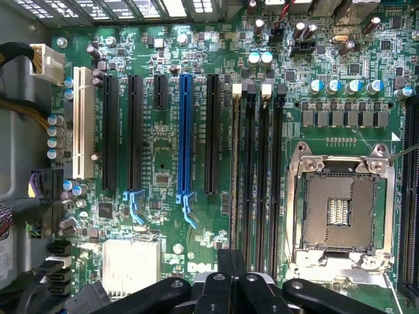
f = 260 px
Can you tell how far the bare CPU socket seen at (340, 209) is from the camera, in mm?
192

How far should the jaws open to grab the bare CPU socket seen at (340, 209), in mm?
49

